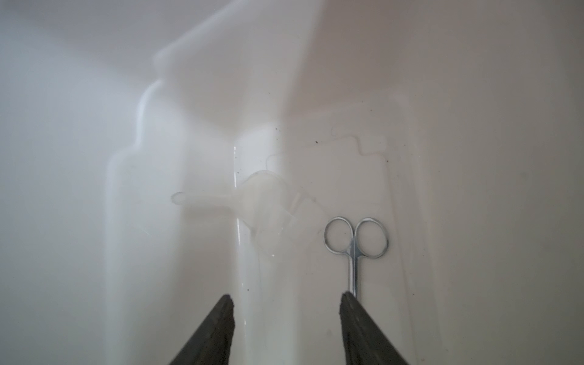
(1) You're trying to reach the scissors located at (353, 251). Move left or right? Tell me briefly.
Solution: My answer: right.
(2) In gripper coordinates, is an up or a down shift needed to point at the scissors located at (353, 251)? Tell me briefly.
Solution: Move the gripper down.
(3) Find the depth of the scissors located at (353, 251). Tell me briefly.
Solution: The depth is 7.0 inches.
